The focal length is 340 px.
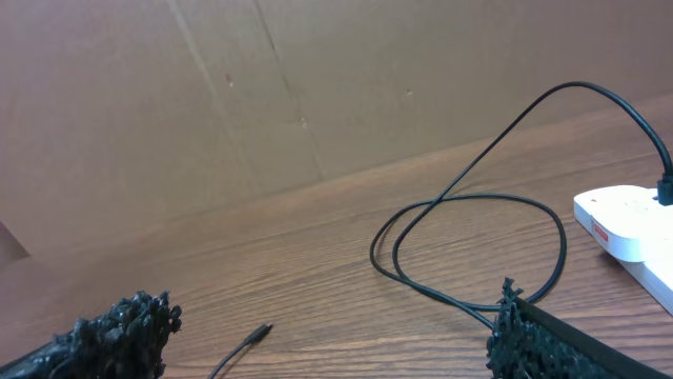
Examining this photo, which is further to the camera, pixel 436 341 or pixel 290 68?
pixel 290 68

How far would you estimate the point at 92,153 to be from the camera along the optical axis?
0.71m

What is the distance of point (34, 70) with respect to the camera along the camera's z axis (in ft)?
2.10

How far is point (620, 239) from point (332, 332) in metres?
0.25

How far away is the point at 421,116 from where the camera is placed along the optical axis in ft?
1.91

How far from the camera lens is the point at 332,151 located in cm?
63.2

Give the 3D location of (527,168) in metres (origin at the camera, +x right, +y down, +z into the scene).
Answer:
(0.262, -0.025, 0.459)

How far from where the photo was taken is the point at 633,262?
0.845 ft

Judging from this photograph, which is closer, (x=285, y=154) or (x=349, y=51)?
(x=349, y=51)

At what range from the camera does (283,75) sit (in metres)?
0.58

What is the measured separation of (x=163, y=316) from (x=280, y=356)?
0.862ft

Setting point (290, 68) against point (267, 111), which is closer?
point (290, 68)

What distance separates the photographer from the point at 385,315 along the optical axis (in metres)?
0.33

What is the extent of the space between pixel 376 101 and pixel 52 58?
0.61 m

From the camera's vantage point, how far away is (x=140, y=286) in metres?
0.54

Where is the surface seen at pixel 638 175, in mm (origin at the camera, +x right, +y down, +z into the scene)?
(338, -14, 374)

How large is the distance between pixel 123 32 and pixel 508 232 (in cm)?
67.8

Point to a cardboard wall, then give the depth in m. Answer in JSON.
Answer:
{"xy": [263, 85], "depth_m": 0.597}
